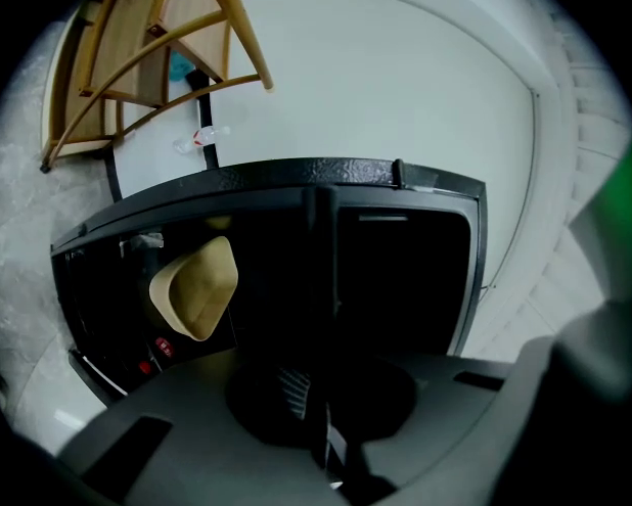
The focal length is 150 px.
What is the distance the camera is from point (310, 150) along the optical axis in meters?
0.53

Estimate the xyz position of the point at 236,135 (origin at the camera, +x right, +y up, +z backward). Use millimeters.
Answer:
(-309, 460, -478)

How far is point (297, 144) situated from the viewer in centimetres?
51.6

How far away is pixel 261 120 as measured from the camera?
0.46 m

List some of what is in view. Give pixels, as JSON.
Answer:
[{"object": "tan bowl", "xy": [194, 290]}]

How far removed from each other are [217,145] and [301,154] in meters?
0.35

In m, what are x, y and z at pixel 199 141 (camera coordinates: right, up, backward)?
(-0.404, 0.391, -0.393)

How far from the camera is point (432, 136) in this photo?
1.596ft

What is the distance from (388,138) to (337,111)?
0.22 metres

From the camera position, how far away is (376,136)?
504 millimetres

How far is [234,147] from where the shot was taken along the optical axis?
19.77 inches

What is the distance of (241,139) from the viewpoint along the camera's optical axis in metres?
0.49

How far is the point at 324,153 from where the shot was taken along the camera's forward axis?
53.8 centimetres
